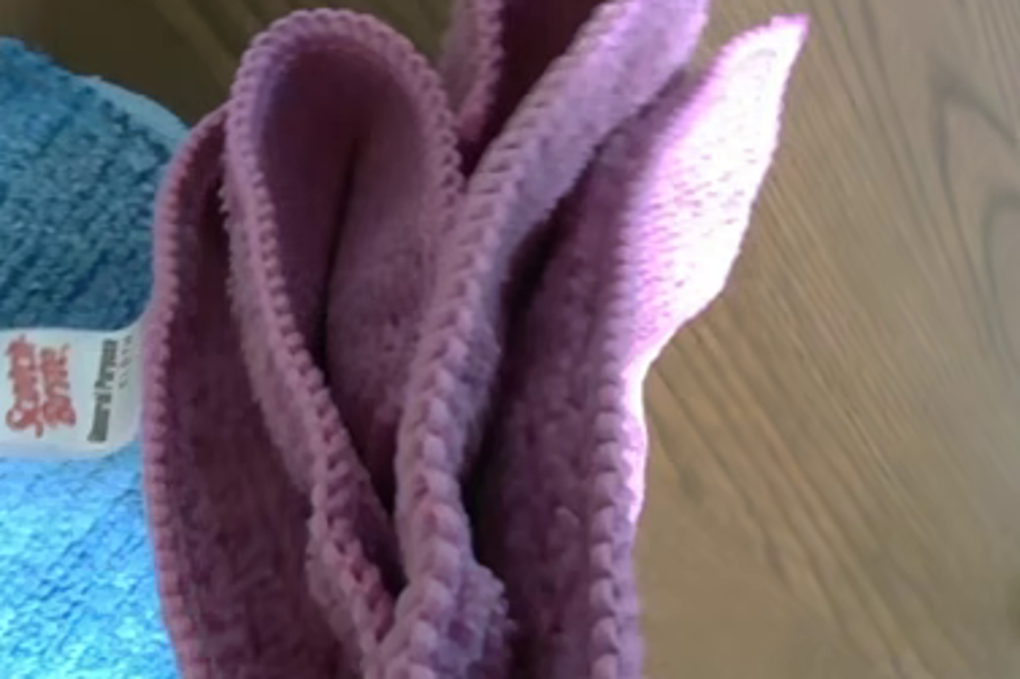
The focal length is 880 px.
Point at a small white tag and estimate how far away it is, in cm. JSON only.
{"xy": [55, 382], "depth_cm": 15.3}
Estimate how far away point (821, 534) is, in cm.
45.1
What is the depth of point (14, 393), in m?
0.153
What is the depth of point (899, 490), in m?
0.491
